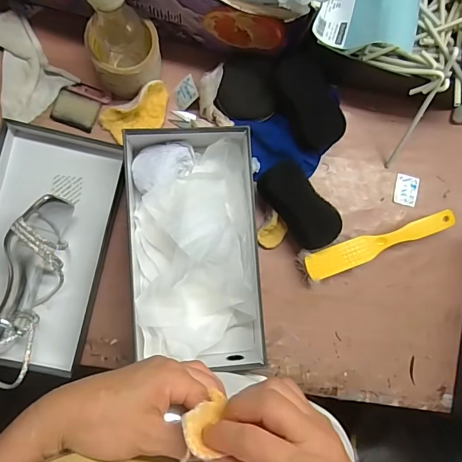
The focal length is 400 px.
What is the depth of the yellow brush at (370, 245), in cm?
56.4
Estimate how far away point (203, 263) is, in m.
0.466
